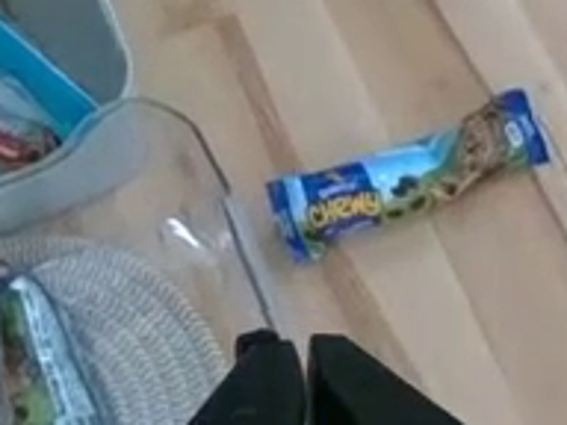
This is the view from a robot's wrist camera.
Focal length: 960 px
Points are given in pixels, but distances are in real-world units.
distance from pixel column 441, row 19 to pixel column 28, row 275 - 23.8 centimeters
pixel column 287, row 352 / pixel column 364, row 228 distance - 35.6 centimeters
camera depth of pixel column 364, row 228 - 45.5 centimeters
pixel column 287, row 352 camera depth - 10.1 centimeters
pixel column 28, row 275 depth - 43.1 centimeters
measured distance pixel column 187, row 240 to pixel column 10, row 39 - 12.8 centimeters
pixel column 308, row 216 depth value - 43.4 centimeters
camera depth of pixel column 441, row 19 - 48.8 centimeters
